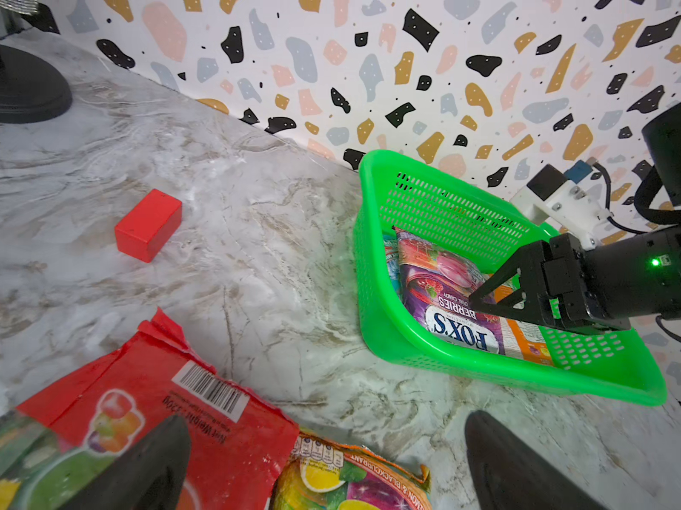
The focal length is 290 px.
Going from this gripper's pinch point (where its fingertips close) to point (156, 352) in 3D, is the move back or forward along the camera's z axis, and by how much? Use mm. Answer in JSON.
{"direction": "forward", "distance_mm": 79}

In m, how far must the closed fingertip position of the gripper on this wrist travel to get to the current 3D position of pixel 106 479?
0.06

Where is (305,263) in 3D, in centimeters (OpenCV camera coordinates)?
(-4.1, 1.0, 32.7)

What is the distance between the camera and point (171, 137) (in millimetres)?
353

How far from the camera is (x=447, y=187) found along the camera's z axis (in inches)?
15.83

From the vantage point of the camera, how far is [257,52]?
15.86 inches

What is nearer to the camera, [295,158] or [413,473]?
[413,473]

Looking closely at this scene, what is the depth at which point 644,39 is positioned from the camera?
0.42 metres

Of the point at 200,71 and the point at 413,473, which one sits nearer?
the point at 413,473

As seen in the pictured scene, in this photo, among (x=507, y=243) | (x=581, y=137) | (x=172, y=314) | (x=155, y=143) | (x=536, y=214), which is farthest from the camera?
(x=581, y=137)

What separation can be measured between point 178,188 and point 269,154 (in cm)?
15.0

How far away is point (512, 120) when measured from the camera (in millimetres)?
493

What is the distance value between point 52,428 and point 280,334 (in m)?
0.16

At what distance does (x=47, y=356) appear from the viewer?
17.9 cm

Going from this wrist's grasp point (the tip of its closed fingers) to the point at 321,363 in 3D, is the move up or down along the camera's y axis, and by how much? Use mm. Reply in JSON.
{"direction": "down", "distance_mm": 41}

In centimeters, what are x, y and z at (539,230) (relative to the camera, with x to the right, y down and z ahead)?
(30.6, -3.5, 46.1)

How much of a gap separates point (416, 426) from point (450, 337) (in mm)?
85

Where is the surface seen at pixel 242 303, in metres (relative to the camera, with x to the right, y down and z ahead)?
(-0.093, 0.043, 0.264)

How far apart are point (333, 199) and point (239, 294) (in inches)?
8.22

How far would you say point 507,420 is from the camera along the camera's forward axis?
32.2 cm

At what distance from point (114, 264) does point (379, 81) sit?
40.9cm

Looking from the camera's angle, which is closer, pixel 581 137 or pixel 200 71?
pixel 200 71

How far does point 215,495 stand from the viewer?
14.1 centimetres

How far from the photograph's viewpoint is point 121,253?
9.48 inches

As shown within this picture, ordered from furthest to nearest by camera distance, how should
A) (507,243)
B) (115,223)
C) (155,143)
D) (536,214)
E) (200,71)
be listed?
(507,243) > (200,71) > (155,143) > (536,214) > (115,223)

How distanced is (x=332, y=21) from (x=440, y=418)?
46.6 centimetres

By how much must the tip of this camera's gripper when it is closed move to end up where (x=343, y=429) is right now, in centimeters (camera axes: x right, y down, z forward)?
(0.7, 8.4, 14.4)
